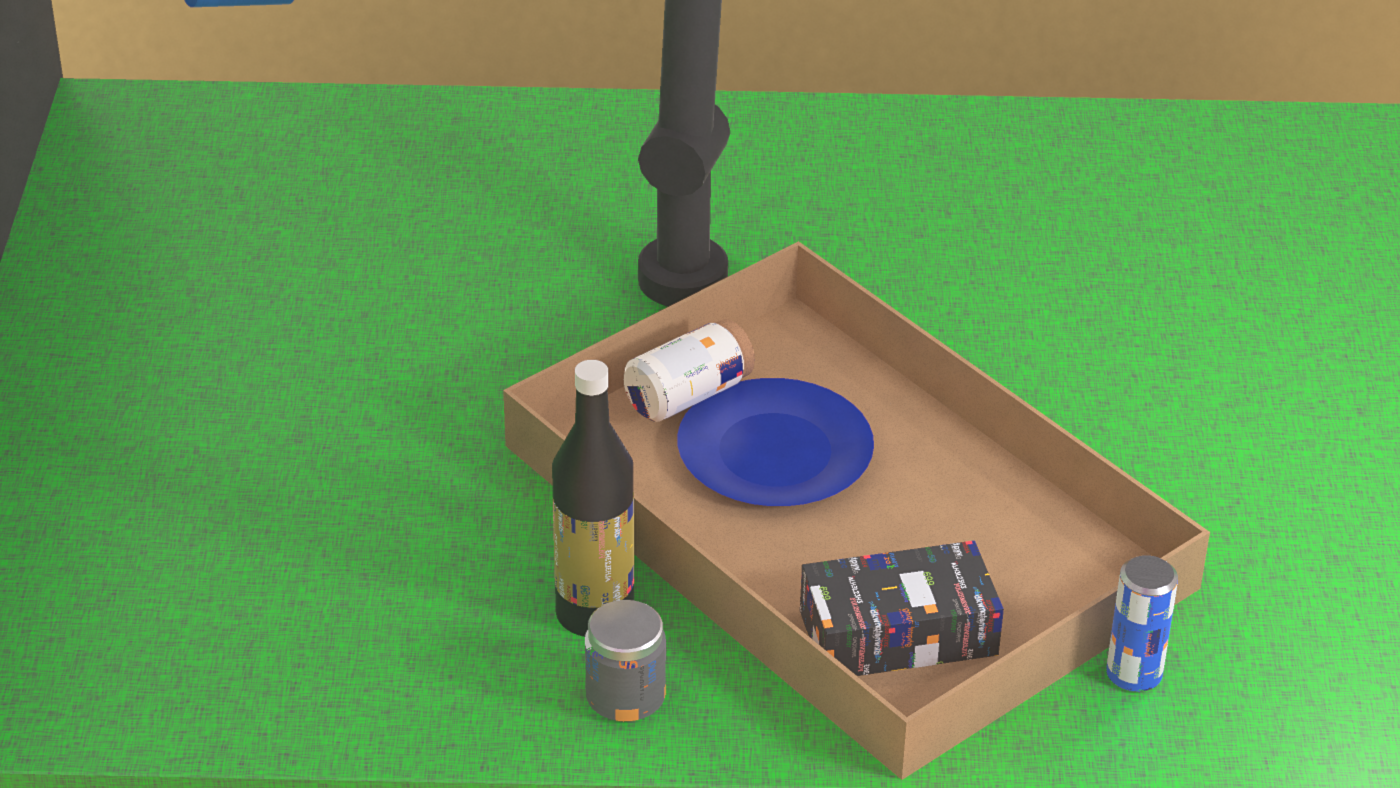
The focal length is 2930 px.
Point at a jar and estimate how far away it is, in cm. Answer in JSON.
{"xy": [688, 369], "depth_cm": 300.2}
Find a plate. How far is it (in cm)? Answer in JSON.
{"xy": [776, 442], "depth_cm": 302.7}
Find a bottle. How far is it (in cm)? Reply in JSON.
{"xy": [592, 507], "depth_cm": 270.6}
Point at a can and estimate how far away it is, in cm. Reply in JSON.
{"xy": [1141, 623], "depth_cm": 270.5}
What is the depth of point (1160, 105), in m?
3.52
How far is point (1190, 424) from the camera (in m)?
3.07
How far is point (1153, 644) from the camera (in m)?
2.72
